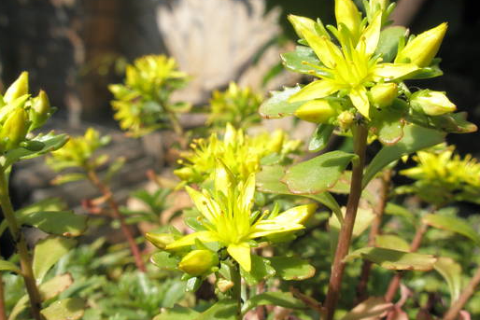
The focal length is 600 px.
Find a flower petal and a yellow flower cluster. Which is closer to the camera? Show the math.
Flower petal: pixel (191, 240), depth ≈ 8.7 cm
Yellow flower cluster: pixel (233, 153), depth ≈ 11.2 cm
Depths: 8.7 < 11.2
Closer to the camera: flower petal
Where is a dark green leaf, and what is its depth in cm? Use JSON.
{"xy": [394, 258], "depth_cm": 9.2}
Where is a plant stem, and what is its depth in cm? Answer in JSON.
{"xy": [340, 251], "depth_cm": 9.6}
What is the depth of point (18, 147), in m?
0.096
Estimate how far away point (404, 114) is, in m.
0.086
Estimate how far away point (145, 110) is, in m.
0.161
